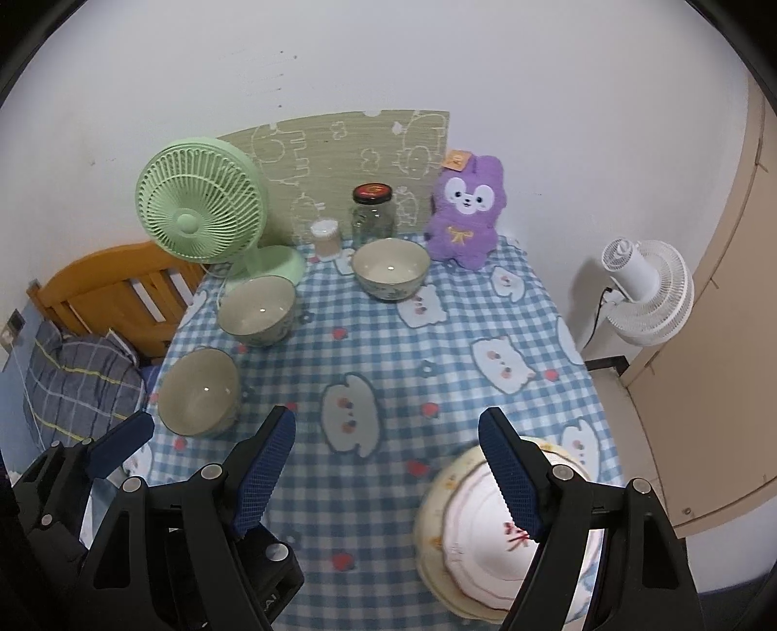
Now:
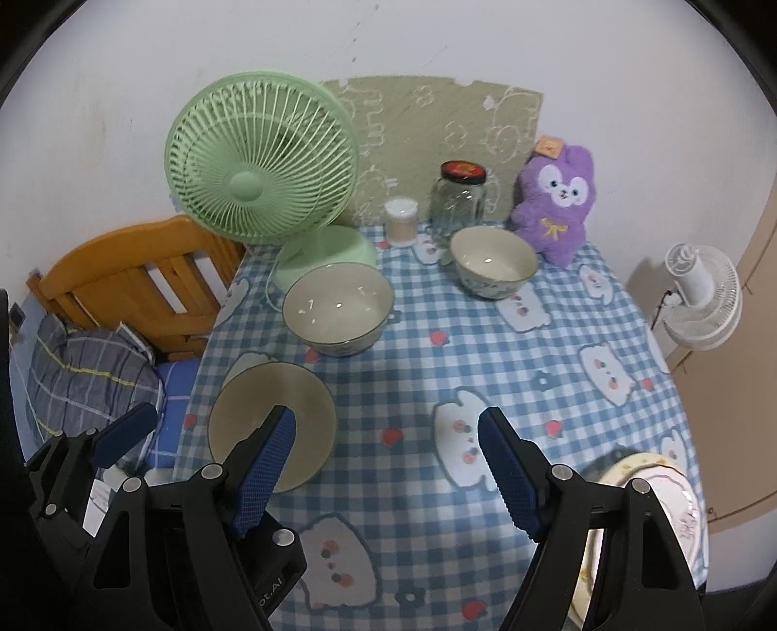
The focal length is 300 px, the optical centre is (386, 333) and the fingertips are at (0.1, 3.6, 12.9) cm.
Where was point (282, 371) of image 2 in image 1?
[208, 357]
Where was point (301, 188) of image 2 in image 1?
[223, 223]
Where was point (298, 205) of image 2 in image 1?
[223, 235]
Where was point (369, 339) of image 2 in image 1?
[274, 333]
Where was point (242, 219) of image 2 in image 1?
[187, 247]
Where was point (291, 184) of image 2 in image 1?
[216, 221]
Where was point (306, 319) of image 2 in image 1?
[236, 320]
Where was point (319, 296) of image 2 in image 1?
[246, 303]
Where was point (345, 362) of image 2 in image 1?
[265, 353]
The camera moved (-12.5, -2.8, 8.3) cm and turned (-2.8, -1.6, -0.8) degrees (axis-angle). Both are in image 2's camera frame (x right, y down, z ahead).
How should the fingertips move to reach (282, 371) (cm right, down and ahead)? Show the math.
Same point in image 1: (208, 357)
Lens distortion: too large to triangulate
Estimated depth ≈ 27.6 cm
Right of the camera ≈ -10.1 cm
Down from the camera ≈ 3.6 cm
From the fingertips = (right, down, depth) - fingertips = (-10.1, 3.6, 27.6) - (0.1, 3.6, 12.9) = (-10.2, 0.0, 14.7) cm
Between the fingers? no
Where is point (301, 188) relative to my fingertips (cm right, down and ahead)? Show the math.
Same point in image 1: (223, 223)
Lens distortion: too large to triangulate
Estimated depth ≈ 25.5 cm
Right of the camera ≈ -8.2 cm
Down from the camera ≈ -13.9 cm
From the fingertips = (right, down, depth) - fingertips = (-8.2, -13.9, 25.5) - (0.1, 3.6, 12.9) = (-8.3, -17.5, 12.6) cm
Between the fingers? no
